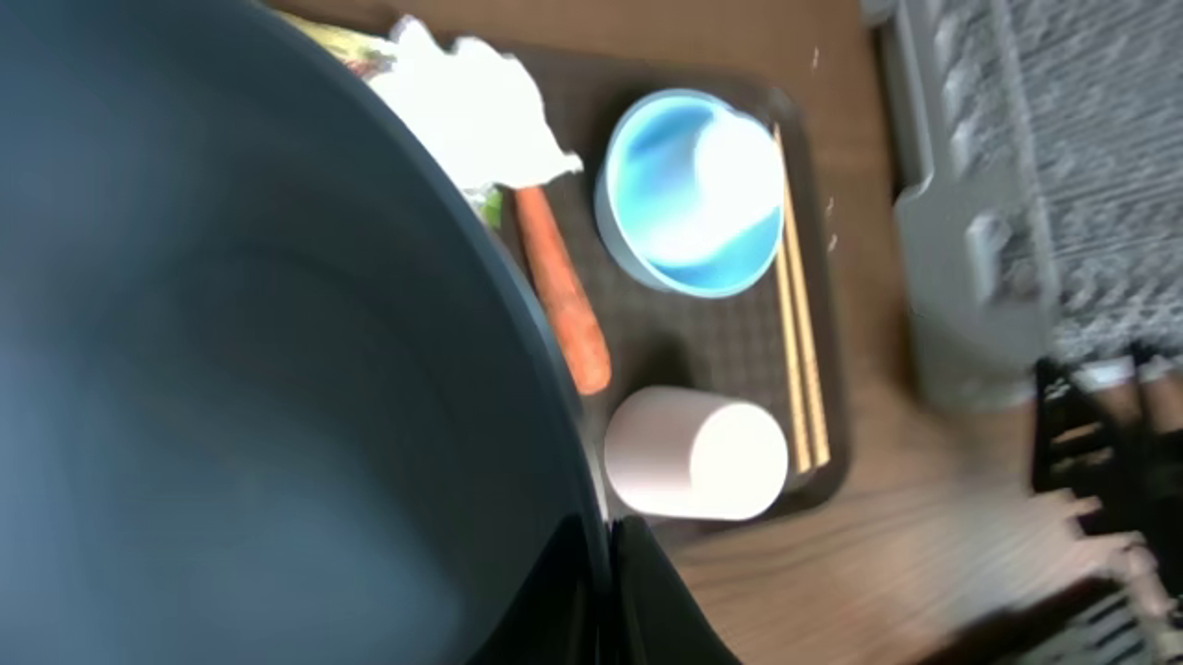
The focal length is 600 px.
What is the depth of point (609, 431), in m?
0.348
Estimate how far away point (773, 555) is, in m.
0.387
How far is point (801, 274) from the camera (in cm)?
42.2
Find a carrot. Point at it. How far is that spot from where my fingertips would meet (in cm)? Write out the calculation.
Where the fingertips would meet: at (588, 547), depth ≈ 9.5 cm
Carrot: at (557, 279), depth ≈ 32.1 cm
Ahead = object depth − fingertip depth = 32.1 − 9.5 = 22.6 cm
Right of the fingertips ≈ -1.9 cm
Down from the fingertips ≈ -6.3 cm
Straight-line distance = √(ahead² + right² + down²) = √(22.6² + (-1.9)² + (-6.3)²) = 23.5 cm
